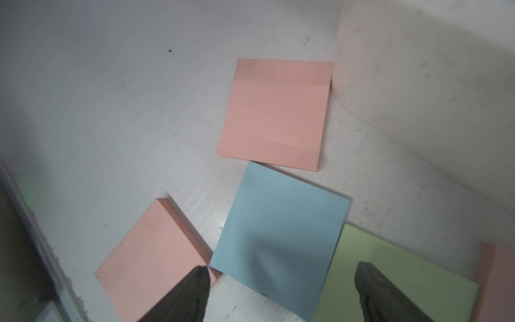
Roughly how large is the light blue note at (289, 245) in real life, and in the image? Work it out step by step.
Actual size ≈ 7.6 cm
Edge pixels: (226, 220), (330, 261)
Size in pixels = √((330 − 226)² + (261 − 220)²) = 112 px
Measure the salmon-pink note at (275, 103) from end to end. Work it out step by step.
Actual size ≈ 7.9 cm
Edge pixels: (266, 162), (282, 60)
Size in pixels = √((282 − 266)² + (162 − 60)²) = 103 px
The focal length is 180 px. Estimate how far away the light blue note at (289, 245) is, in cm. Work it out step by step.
Depth = focal length × actual size / size in pixels = 180 × 7.6 / 112 = 12.2 cm
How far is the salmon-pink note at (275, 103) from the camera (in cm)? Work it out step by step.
Depth = focal length × actual size / size in pixels = 180 × 7.9 / 103 = 13.8 cm
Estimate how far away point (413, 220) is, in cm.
11.3
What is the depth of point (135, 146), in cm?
16.3
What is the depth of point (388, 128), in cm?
11.5
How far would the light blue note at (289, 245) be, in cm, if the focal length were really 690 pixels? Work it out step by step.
Depth = focal length × actual size / size in pixels = 690 × 7.6 / 112 = 46.8 cm
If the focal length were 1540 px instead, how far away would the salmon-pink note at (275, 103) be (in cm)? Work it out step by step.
Depth = focal length × actual size / size in pixels = 1540 × 7.9 / 103 = 118.1 cm
